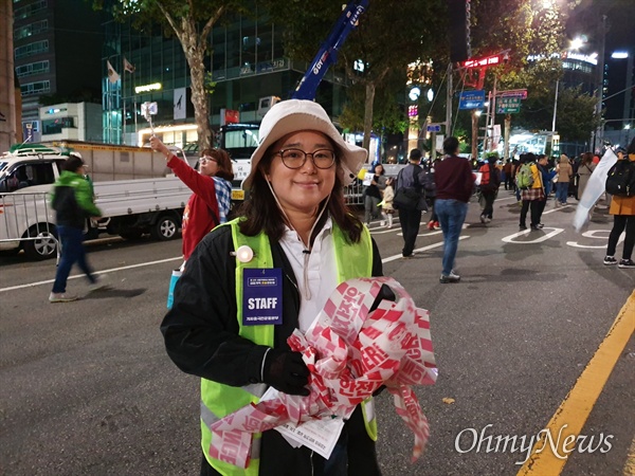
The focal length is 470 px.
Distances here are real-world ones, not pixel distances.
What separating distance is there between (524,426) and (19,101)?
886 inches

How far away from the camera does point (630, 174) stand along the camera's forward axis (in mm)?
6863

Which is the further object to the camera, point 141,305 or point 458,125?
point 458,125

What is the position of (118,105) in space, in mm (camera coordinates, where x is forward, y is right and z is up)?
(47000, -19746, 13146)

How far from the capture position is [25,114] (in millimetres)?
60250

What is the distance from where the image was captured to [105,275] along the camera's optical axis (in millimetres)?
7551

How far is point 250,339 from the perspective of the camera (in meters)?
1.50

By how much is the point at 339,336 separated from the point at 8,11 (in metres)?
17.5

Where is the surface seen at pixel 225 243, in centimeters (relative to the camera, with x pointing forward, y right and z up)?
(154, -30, -2)

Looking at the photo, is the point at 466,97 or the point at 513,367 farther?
the point at 466,97

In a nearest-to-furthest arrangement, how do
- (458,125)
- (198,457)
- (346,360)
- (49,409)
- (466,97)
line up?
(346,360) → (198,457) → (49,409) → (466,97) → (458,125)

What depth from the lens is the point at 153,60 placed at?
135 ft

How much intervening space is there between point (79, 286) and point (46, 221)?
3.06 m

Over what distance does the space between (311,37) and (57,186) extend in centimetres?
1543

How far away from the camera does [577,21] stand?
7956 cm

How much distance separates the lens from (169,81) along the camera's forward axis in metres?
40.0

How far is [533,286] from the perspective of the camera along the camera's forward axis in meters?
6.32

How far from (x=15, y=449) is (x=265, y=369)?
240 centimetres

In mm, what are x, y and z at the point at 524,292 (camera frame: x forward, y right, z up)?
(6027, 2626, -692)

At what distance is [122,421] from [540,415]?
2.71 metres

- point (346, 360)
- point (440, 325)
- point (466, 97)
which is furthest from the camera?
point (466, 97)

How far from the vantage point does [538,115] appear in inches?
2178

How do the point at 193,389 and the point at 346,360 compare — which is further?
the point at 193,389
